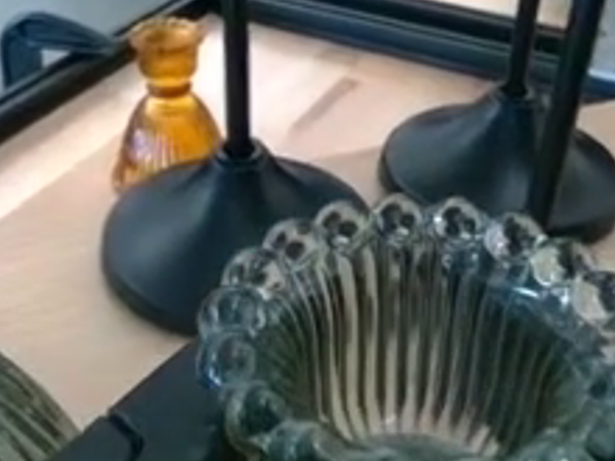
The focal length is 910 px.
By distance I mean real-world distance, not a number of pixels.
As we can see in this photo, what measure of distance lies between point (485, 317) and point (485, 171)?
0.142 metres

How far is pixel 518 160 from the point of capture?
0.246m

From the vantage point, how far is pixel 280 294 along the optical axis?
102 millimetres

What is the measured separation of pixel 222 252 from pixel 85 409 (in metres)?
0.047

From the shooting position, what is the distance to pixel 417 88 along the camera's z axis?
0.635m

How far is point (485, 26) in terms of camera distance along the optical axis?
0.695 metres

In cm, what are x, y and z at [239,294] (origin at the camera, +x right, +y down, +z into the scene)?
(-0.7, 0.7, 9.8)

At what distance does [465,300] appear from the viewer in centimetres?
11.2

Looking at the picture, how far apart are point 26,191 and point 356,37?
0.286m

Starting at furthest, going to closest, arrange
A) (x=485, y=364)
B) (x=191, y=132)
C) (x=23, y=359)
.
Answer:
(x=191, y=132)
(x=23, y=359)
(x=485, y=364)

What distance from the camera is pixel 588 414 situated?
7.9 centimetres

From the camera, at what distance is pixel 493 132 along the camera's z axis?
0.818 ft

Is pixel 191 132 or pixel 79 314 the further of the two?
pixel 191 132

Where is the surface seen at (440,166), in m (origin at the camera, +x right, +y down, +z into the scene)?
(0.037, -0.018, 0.251)

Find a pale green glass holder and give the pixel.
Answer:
[434,384]

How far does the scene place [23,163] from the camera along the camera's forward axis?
0.538 metres

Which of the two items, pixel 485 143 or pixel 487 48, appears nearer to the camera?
pixel 485 143

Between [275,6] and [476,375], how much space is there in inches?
24.37
